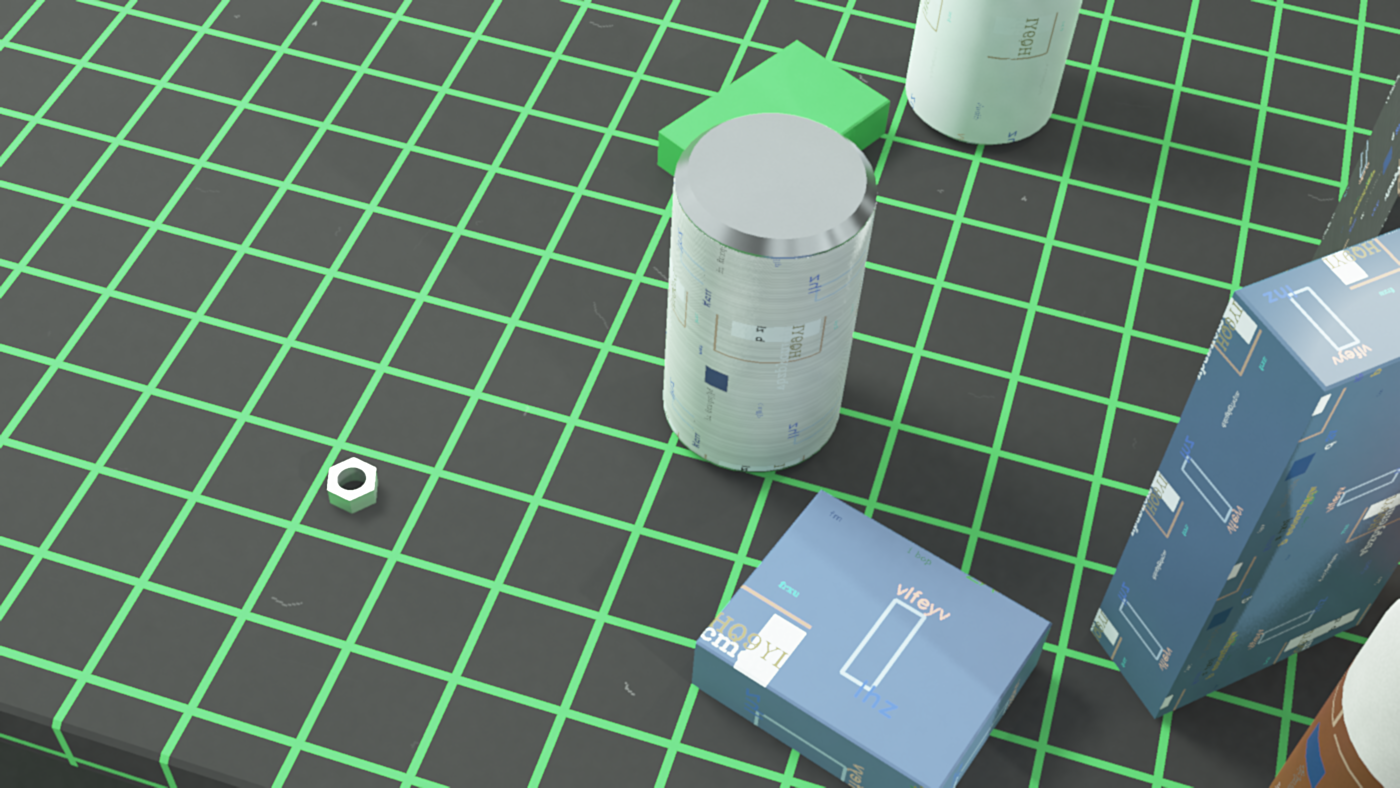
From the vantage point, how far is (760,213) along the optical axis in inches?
21.75

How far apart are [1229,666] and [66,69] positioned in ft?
1.762

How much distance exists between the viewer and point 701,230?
553mm

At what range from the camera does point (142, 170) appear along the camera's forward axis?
2.370 feet

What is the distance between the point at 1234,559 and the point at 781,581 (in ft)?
0.481

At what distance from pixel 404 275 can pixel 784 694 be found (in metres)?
0.246

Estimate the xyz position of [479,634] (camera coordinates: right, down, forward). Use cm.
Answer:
(-7.5, 8.1, 59.2)

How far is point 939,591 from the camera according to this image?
578 millimetres

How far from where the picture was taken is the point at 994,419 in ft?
2.169

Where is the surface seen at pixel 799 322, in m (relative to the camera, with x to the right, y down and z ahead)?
(0.033, -0.023, 0.573)

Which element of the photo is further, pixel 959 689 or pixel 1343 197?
pixel 1343 197

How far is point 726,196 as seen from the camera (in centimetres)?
55.6

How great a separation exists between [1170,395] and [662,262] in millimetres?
206

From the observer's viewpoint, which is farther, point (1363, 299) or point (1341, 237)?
point (1341, 237)

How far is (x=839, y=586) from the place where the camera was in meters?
0.578

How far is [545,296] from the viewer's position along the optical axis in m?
0.689

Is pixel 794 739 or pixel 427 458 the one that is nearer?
pixel 794 739
